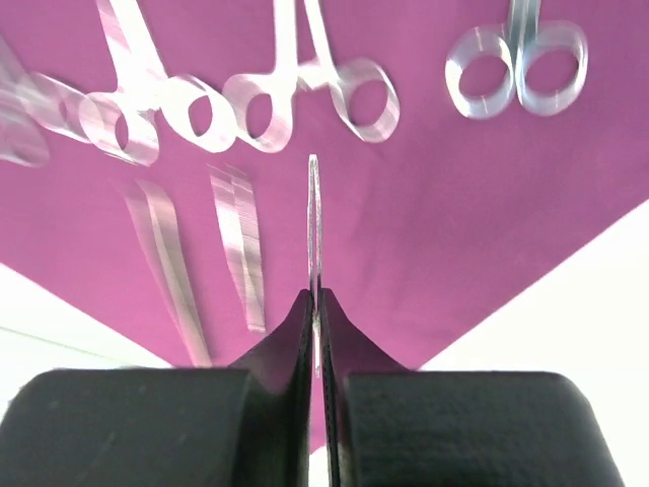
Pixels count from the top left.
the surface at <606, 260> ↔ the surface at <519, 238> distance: 2 inches
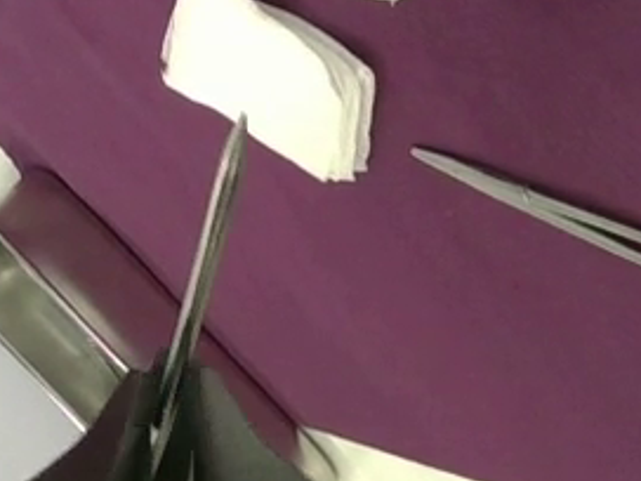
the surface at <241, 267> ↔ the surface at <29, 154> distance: 5 inches
